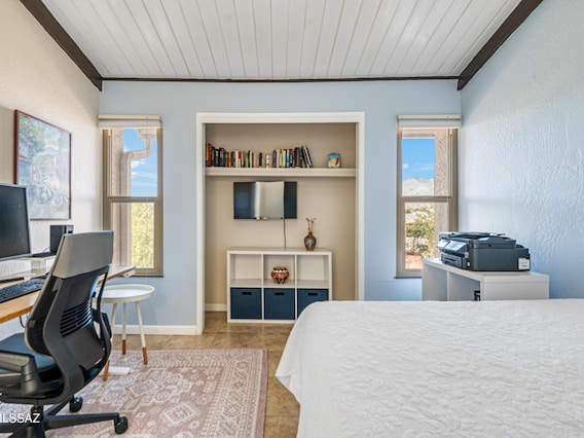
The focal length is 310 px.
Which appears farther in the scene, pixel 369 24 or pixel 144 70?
pixel 144 70

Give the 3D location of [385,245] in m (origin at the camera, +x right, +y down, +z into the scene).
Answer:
(0.90, 0.25, 3.03)

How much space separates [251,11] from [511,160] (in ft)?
7.23

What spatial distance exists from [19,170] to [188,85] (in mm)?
1602

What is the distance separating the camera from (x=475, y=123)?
2.80 meters

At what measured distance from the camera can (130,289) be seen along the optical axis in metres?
2.40

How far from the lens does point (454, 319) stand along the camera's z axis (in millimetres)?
1289

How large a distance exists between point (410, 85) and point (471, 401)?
9.76ft

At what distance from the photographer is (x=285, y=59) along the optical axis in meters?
2.71

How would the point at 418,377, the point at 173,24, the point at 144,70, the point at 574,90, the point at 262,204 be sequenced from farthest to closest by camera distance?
the point at 262,204
the point at 144,70
the point at 173,24
the point at 574,90
the point at 418,377

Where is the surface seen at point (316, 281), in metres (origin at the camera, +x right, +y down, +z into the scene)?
(0.27, 0.71, 3.53)

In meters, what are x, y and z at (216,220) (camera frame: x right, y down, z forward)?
(-0.92, 0.02, 3.68)

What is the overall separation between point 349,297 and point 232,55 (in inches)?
111

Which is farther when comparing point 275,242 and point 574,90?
point 275,242

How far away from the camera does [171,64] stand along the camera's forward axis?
8.97 ft

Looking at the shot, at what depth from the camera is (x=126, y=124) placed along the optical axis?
2.91 meters

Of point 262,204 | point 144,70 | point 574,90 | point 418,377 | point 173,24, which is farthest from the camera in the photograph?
point 262,204

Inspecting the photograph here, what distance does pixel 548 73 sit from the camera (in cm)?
203

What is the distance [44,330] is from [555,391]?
5.43 ft

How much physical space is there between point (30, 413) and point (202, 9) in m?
2.58

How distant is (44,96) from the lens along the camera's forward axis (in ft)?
7.33

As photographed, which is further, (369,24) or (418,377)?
(369,24)

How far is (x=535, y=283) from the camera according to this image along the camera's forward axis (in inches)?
74.1
